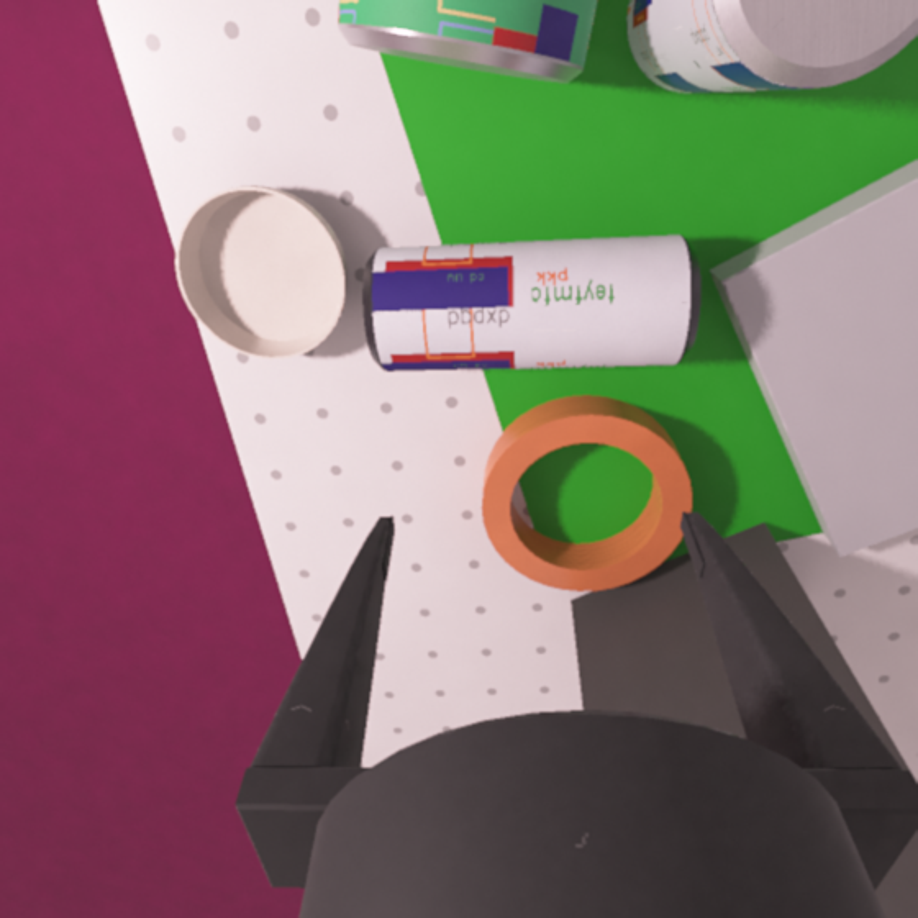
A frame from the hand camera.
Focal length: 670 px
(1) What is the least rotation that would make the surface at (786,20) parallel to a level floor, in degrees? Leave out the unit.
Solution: 0
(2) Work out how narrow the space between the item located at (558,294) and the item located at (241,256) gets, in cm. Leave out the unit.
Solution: 1.3
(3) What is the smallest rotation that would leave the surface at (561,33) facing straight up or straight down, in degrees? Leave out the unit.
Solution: 49
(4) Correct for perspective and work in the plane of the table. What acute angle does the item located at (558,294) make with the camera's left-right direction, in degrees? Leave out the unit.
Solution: 3
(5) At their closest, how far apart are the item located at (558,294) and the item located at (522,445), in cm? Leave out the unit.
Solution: 2.7
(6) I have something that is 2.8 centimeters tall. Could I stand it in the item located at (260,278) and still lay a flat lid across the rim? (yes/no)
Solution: No.
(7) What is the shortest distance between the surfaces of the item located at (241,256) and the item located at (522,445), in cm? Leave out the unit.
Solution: 9.9
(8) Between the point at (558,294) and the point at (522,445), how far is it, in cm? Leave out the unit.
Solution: 8.5
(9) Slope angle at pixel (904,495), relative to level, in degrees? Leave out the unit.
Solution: 0
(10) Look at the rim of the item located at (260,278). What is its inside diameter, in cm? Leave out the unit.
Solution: 7.3
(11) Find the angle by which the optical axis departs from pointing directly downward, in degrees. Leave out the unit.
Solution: 28
